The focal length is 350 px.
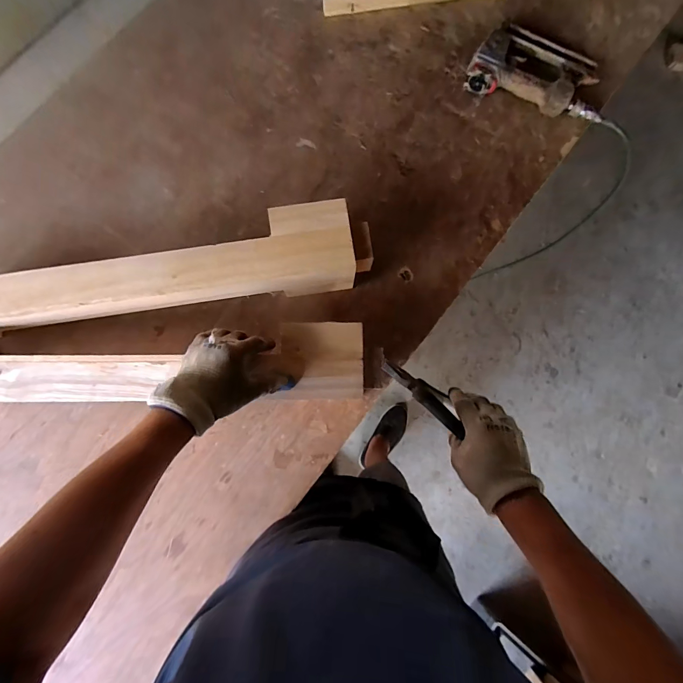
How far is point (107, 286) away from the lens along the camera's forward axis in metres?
0.495

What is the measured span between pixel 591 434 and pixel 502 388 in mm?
348

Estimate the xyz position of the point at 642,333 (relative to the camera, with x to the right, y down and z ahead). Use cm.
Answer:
(111.5, -3.1, 128.4)

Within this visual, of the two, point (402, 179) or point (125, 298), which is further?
point (402, 179)

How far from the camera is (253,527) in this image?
562 millimetres

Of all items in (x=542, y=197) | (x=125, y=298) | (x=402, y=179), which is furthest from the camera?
(x=542, y=197)

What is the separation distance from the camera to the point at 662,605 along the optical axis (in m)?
1.229

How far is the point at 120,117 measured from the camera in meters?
0.654

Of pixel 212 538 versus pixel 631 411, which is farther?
pixel 631 411

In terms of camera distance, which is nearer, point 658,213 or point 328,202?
point 328,202

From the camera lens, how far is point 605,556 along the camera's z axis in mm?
1249

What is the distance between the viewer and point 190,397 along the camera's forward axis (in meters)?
0.393

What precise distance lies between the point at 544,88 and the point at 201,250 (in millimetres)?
679

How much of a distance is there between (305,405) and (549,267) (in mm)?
1213

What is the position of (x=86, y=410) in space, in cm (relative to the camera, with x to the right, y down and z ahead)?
(-43.5, 11.7, 59.1)

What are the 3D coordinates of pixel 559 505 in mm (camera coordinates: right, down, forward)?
(811, 609, 1288)

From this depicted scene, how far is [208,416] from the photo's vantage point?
40.0cm

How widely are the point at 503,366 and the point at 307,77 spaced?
112.0cm

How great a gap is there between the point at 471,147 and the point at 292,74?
370 millimetres

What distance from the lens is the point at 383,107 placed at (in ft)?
2.186

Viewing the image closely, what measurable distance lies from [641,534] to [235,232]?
1619 mm

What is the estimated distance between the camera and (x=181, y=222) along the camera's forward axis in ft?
2.051

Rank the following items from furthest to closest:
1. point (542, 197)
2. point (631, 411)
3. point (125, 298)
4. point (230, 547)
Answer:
point (542, 197)
point (631, 411)
point (230, 547)
point (125, 298)
